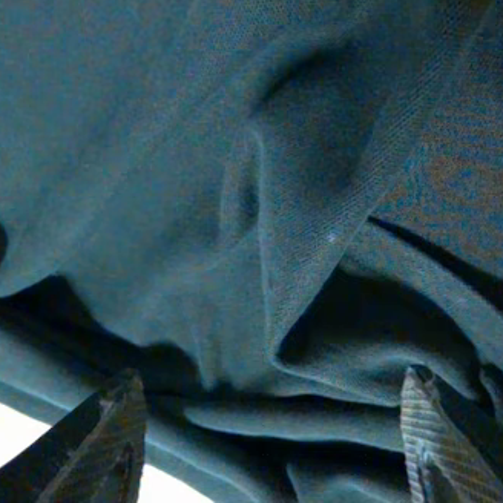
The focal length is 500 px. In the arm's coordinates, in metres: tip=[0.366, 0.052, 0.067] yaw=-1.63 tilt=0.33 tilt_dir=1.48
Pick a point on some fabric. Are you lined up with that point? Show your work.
Fabric: at (333, 164)
Spot straight below the gripper: (349, 242)
Error right in the image ≈ -0.003 m
Error up in the image ≈ 0.031 m
Image right, in the arm's axes = (cos(yaw), sin(yaw)) = (cos(-1.63), sin(-1.63)) = (-0.059, -0.998)
Image up, in the arm's axes = (-sin(yaw), cos(yaw)) = (0.998, -0.059)
Move = error right · image right + error up · image up = -0.003 · (-0.059, -0.998) + 0.031 · (0.998, -0.059) = (0.031, 0.001) m
New position = tip + move = (0.366, 0.052) + (0.031, 0.001) = (0.397, 0.053) m
Length of the move = √(0.031² + 0.001²) = 0.031 m
Lined up (within 0.02 m)? 0.031 ≥ 0.02, so no
